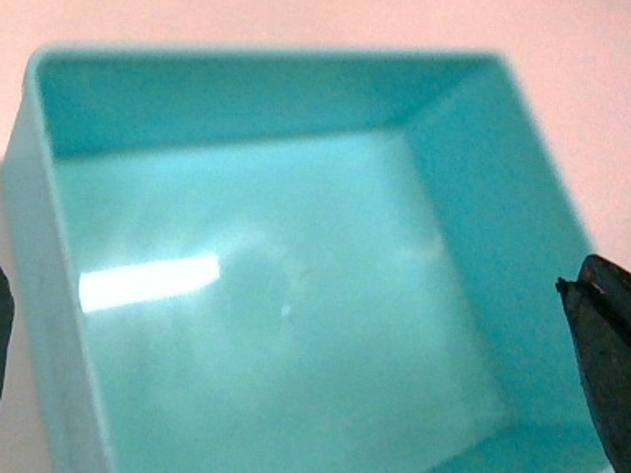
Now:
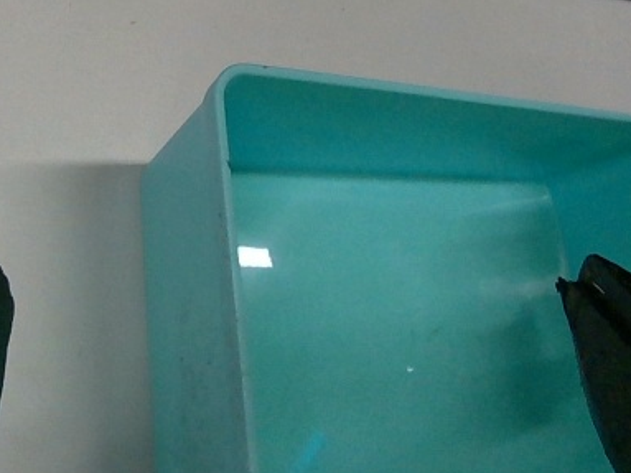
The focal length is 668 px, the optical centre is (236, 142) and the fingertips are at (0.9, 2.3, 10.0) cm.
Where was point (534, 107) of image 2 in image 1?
[354, 58]
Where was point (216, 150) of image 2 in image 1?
[40, 139]
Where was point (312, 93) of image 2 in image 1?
[129, 68]
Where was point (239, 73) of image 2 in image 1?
[46, 56]
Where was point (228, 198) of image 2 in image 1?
[54, 185]
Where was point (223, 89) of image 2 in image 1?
[34, 75]
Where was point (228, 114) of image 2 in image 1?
[46, 100]
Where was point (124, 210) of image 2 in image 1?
out of view
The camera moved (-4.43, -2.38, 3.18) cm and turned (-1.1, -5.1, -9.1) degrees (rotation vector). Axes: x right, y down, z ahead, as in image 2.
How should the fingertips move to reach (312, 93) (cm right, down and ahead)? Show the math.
Same point in image 1: (129, 68)
Lens distortion: small
Without the rotation = (129, 68) rotated by (1.1, 5.1, 9.1) degrees = (203, 45)
Disparity in x = 203 - 312 = -109 px
Pixels from centre = 203 - 236 = -33 px
Depth = (focal length * move right - pixels from centre * move ahead) / disparity = (668 * (-4.43) - (-33) * 3.18) / (-109) = (-2959.24 - (-104.94)) / (-109) = -2854.3 / (-109) = 26.2 cm
Right of the camera = (x - centre x) * depth / focal length = (312 - 236) * 26.2 / 668 = 3.0 cm
Down from the camera = (y - centre y) * depth / focal length = (93 - 142) * 26.2 / 668 = -1.9 cm
From the fingertips = (right, down, depth) - fingertips = (3.0, -1.9, 26.2) - (0.9, 2.3, 10.0) = (2.1, -4.2, 16.2) cm
If I closed now, would that point be between the fingertips? no
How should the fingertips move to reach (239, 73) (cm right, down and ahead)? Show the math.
Same point in image 1: (46, 56)
Lens distortion: small
Without the rotation = (46, 56) rotated by (1.1, 5.1, 9.1) degrees = (125, 21)
Disparity in x = 125 - 239 = -114 px
Pixels from centre = 125 - 236 = -111 px
Depth = (focal length * move right - pixels from centre * move ahead) / disparity = (668 * (-4.43) - (-111) * 3.18) / (-114) = (-2959.24 - (-352.98)) / (-114) = -2606.26 / (-114) = 22.9 cm
Right of the camera = (x - centre x) * depth / focal length = (239 - 236) * 22.9 / 668 = 0.1 cm
Down from the camera = (y - centre y) * depth / focal length = (73 - 142) * 22.9 / 668 = -2.4 cm
From the fingertips = (right, down, depth) - fingertips = (0.1, -2.4, 22.9) - (0.9, 2.3, 10.0) = (-0.8, -4.7, 12.9) cm
If I closed now, would that point be between the fingertips? no
